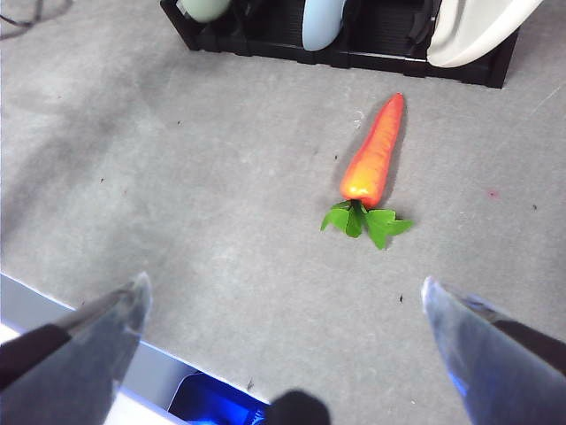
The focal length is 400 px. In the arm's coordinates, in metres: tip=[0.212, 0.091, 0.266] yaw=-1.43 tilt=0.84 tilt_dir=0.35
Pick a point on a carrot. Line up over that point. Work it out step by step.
Carrot: pixel (363, 185)
Spot straight below the gripper: (350, 360)
Gap right in the picture ≈ 0.025 m
Gap up in the picture ≈ 0.153 m
Picture right, in the arm's axes = (cos(yaw), sin(yaw)) = (cos(-1.43), sin(-1.43)) = (0.140, -0.990)
Picture up, in the arm's axes = (-sin(yaw), cos(yaw)) = (0.990, 0.140)
Move = gap right × picture right + gap up × picture up = 0.025 × (0.140, -0.990) + 0.153 × (0.990, 0.140) = (0.155, -0.003) m
New position = tip + move = (0.212, 0.091) + (0.155, -0.003) = (0.367, 0.088) m
Length of the move = √(0.155² + (-0.003)²) = 0.155 m
Lined up to begin with (within 0.02 m)? 0.155 ≥ 0.02, so no
